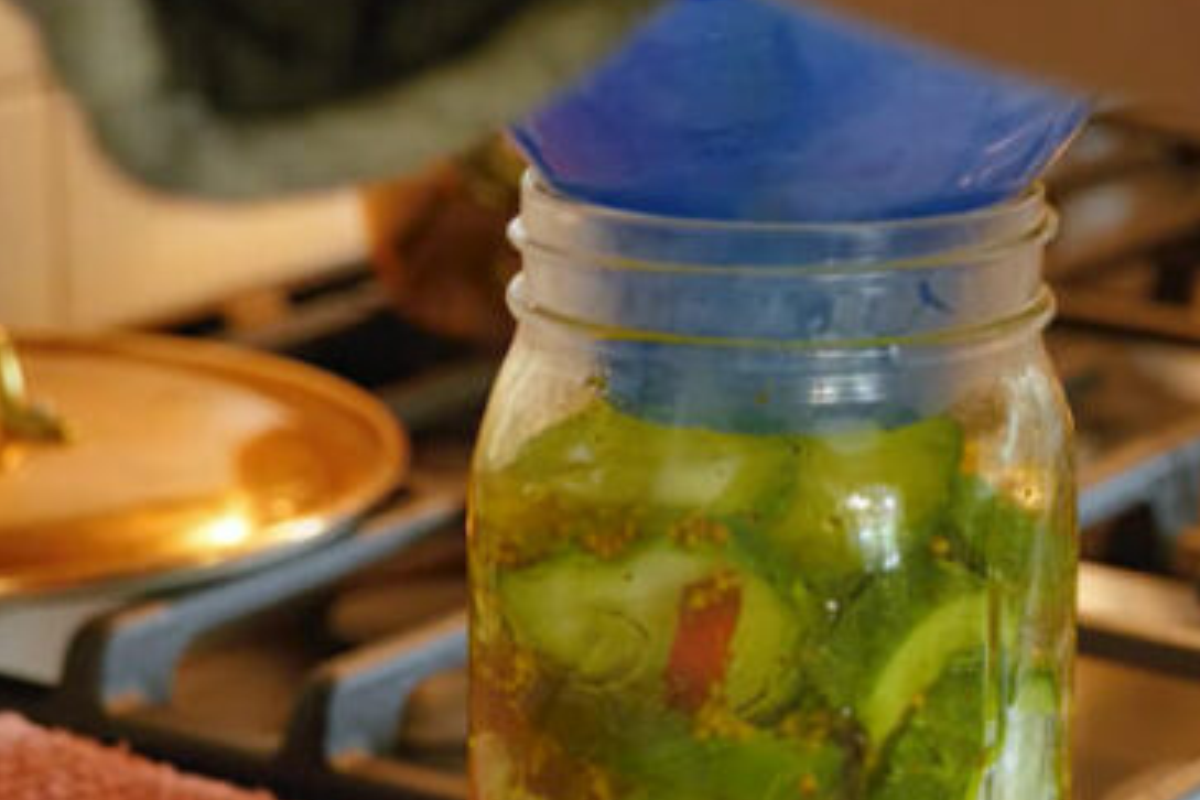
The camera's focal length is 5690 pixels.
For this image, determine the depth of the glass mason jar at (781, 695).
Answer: 965 mm
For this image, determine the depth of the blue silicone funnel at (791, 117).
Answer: 947 mm
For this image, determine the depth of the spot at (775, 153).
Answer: 954 mm
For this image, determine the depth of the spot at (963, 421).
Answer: 986 mm
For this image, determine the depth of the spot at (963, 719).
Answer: 977 mm
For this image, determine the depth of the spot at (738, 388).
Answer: 969 mm
